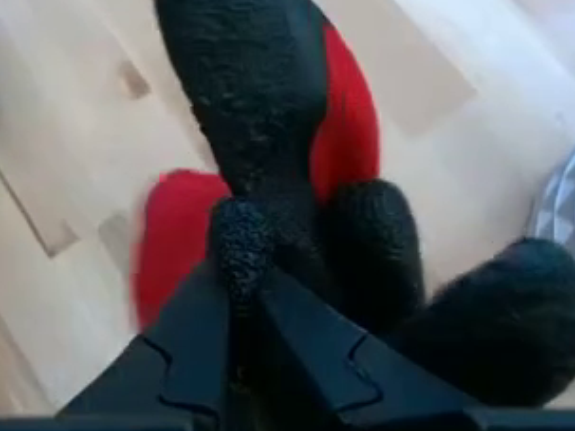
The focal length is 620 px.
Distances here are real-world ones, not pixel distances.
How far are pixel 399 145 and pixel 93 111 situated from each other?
151 mm

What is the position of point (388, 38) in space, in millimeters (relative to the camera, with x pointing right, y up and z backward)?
(50, 90, -322)

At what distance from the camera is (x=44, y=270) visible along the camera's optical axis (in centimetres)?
27.7

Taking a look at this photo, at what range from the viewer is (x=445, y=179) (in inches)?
12.08

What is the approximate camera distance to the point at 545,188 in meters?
0.303

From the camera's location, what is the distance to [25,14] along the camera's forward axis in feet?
1.008

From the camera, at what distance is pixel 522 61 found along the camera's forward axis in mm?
325

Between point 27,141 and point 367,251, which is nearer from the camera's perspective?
point 367,251

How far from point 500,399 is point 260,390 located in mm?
45

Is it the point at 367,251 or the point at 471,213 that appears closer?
the point at 367,251

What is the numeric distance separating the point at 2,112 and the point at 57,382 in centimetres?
13.6

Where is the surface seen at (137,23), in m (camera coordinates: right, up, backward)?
(-0.078, 0.100, -0.311)

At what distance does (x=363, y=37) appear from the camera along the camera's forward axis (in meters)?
0.321

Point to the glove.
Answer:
(285, 97)

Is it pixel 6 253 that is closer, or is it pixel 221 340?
pixel 221 340

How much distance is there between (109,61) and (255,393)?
25.0 cm

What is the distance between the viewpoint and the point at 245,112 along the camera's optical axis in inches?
4.86

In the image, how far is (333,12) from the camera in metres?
0.323
